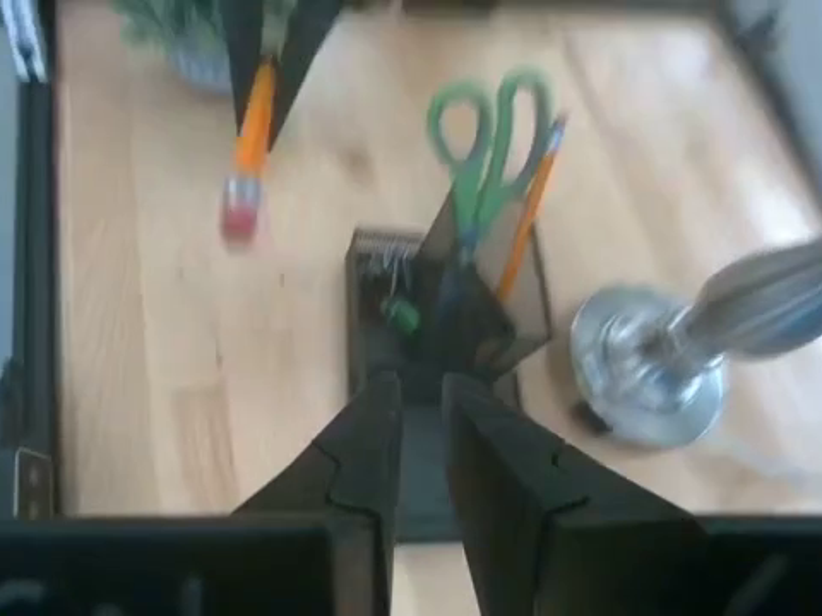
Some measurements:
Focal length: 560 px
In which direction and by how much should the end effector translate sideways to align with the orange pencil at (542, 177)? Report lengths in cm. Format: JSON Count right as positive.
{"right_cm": 8.6}
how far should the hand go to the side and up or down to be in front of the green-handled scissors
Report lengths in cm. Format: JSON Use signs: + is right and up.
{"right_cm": 5.4, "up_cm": 0.0}
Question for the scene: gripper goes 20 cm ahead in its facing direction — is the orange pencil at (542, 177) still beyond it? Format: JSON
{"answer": true}
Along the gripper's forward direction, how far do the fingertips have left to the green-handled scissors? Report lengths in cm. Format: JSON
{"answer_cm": 25.0}
